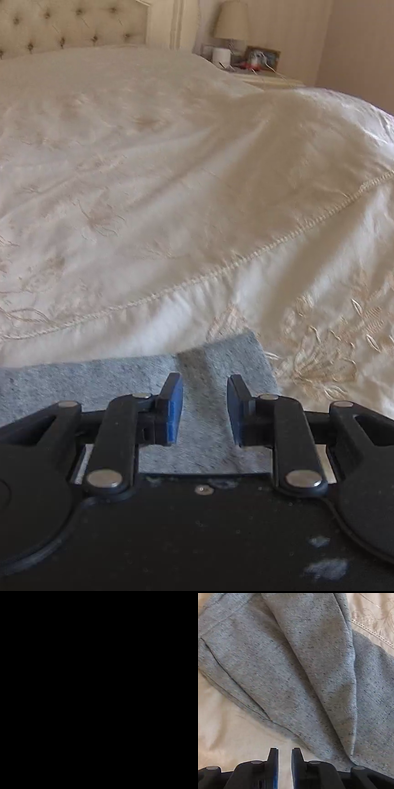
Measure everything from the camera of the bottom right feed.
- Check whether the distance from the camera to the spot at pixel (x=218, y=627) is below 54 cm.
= Yes.
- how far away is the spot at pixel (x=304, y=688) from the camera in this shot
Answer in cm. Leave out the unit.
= 23.8
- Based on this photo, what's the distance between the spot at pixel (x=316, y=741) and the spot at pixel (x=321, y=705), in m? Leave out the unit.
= 0.041
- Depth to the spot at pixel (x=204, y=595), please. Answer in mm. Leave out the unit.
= 327
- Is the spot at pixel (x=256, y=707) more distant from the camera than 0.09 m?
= Yes.
